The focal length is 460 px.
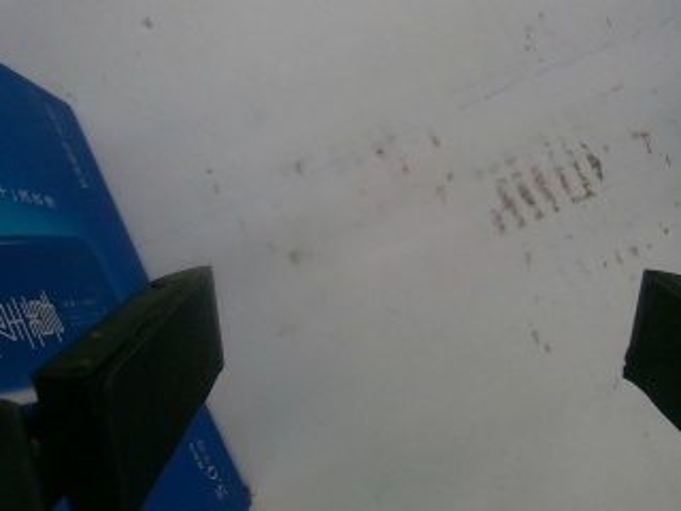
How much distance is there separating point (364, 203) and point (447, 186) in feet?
0.16

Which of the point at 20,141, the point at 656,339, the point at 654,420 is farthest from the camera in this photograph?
the point at 654,420

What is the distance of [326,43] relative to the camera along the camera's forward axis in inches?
10.44

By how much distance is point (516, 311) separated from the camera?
258mm

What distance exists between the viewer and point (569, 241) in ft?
0.84

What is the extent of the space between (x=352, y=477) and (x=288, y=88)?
0.22 m

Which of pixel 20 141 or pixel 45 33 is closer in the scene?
pixel 20 141

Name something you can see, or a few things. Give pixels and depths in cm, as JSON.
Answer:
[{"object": "blue-sided box", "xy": [1, 237], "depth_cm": 16.8}]

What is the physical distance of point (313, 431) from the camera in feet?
0.86

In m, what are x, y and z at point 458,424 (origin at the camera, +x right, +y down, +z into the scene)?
(0.067, 0.096, 0.258)

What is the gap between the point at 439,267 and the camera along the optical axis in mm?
260

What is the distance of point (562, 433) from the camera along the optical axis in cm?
25.5

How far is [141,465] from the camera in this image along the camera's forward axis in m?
0.07

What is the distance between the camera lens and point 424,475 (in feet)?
0.85

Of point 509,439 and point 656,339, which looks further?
point 509,439

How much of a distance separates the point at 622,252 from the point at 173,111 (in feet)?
0.89

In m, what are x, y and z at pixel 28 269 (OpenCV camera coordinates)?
(-0.111, 0.005, 0.174)

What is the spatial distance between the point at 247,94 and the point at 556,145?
18.0 cm
